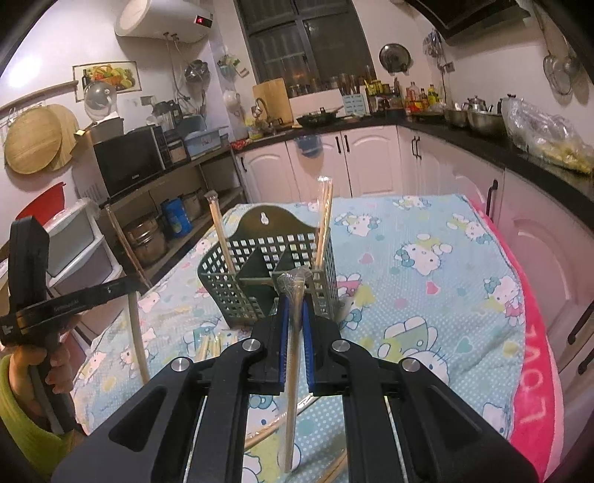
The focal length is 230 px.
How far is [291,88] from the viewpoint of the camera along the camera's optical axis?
1.813m

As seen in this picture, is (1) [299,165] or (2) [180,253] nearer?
(2) [180,253]

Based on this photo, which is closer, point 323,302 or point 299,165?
point 323,302

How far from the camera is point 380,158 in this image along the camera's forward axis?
4.791 feet

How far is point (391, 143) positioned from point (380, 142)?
0.082 metres

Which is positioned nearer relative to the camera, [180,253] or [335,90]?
[180,253]

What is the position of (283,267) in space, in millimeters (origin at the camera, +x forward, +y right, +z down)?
(289, -15, 28)

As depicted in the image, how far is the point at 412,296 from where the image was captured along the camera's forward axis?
297 millimetres

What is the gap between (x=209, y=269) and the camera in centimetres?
31.1

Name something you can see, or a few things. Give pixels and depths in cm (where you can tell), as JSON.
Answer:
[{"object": "pink towel", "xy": [534, 372]}, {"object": "dark green perforated utensil holder", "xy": [267, 282], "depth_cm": 26.7}]

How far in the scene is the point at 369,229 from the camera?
488 millimetres

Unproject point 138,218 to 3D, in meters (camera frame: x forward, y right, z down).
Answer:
(0.968, -0.805, -0.135)

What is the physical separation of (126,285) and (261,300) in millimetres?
175

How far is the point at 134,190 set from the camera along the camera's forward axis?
2.733 feet

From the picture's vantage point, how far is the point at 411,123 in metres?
0.975

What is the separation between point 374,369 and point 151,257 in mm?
1103

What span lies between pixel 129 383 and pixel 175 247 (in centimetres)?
89.1

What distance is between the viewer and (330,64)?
1.634m
